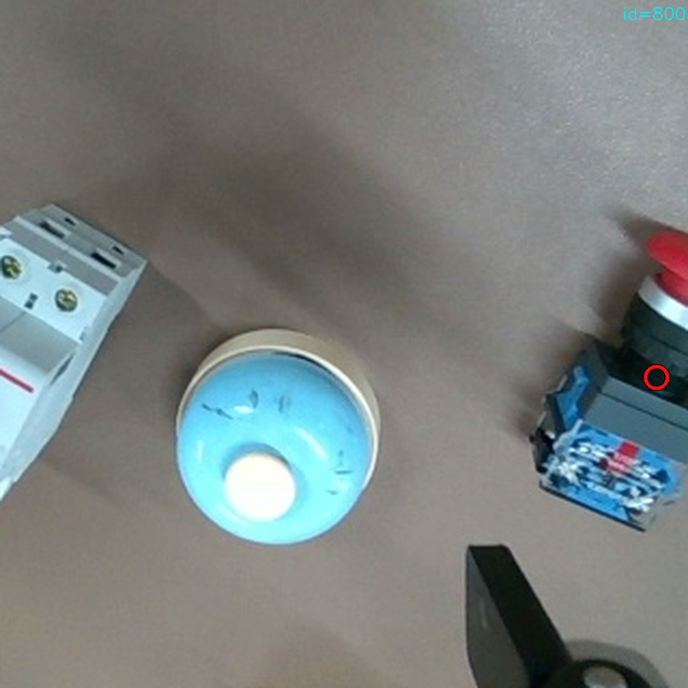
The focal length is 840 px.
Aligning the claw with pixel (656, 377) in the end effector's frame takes 4.5 inches right and 0.8 inches up.
